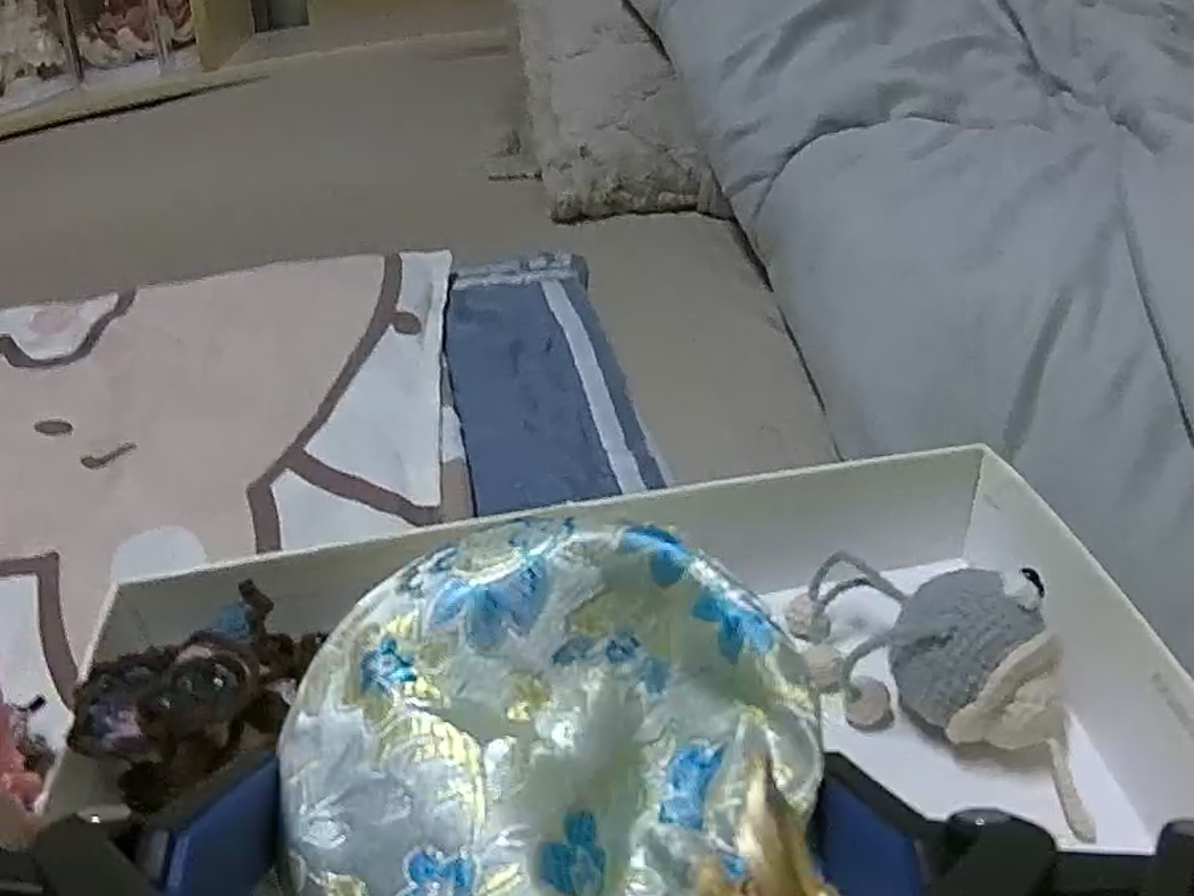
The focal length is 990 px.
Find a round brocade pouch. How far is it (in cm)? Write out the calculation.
Pixel: (555, 754)
Endpoints: (282, 829), (819, 731)
Size in pixels = √((819 - 282)² + (829 - 731)²) = 546 px
Physical size ≈ 7.1 cm
Depth = focal length · physical size / size in pixels = 990 · 7.1 / 546 = 12.9 cm
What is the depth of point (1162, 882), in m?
0.07
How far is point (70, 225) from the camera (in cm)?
72.5
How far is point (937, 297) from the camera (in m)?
0.39
